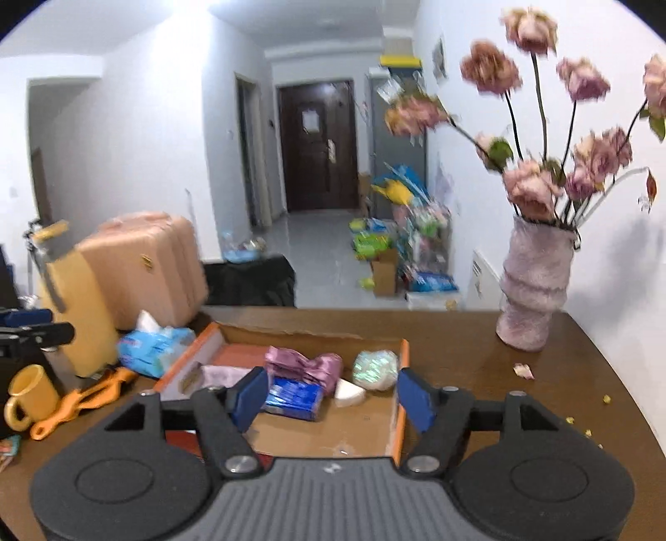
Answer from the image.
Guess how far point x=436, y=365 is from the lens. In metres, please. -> 0.498 metres, roughly.
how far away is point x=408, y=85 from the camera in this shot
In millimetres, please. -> 2290 millimetres, roughly.
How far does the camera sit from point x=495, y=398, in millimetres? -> Somewhere near 413 millimetres.
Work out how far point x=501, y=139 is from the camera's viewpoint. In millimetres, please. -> Somewhere near 320 millimetres.
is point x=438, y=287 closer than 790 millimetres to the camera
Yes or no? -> No
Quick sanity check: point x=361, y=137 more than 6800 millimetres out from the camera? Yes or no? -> No
